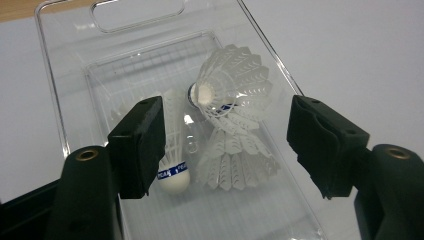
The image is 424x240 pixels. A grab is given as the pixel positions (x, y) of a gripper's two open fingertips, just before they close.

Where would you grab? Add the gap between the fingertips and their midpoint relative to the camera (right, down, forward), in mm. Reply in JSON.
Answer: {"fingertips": [[193, 134], [276, 125]], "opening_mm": 75, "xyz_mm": [21, 9, 193]}

